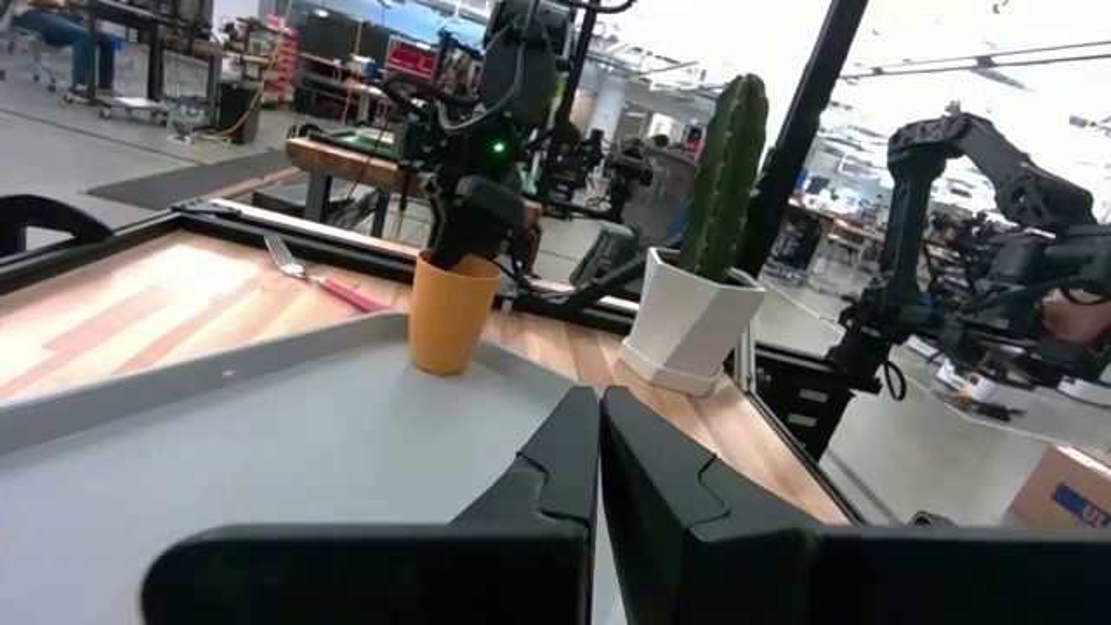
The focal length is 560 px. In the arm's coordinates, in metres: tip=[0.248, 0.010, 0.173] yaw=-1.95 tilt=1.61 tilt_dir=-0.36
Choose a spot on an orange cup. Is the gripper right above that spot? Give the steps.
Orange cup: at (453, 294)
Spot straight below the gripper: below the image
Gap right in the image ≈ -0.082 m
Gap up in the image ≈ 0.392 m
Image right, in the arm's axes = (cos(yaw), sin(yaw)) = (cos(-1.95), sin(-1.95)) = (-0.370, -0.929)
Image up, in the arm's axes = (-sin(yaw), cos(yaw)) = (0.929, -0.370)
Move = gap right · image right + gap up · image up = -0.082 · (-0.370, -0.929) + 0.392 · (0.929, -0.370) = (0.395, -0.069) m
Target = tip + move = (0.248, 0.010) + (0.395, -0.069) = (0.643, -0.059) m
Distance to move = √(0.395² + (-0.069)²) = 0.401 m
Lined up (within 0.02 m)? 0.401 ≥ 0.02, so no
